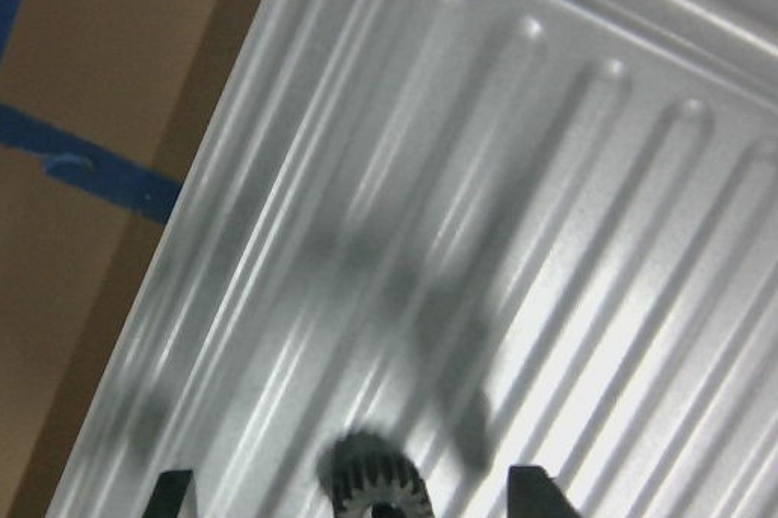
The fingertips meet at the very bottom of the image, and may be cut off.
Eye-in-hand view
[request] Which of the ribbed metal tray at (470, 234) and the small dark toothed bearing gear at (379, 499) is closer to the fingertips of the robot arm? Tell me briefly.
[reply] I'd say the small dark toothed bearing gear.
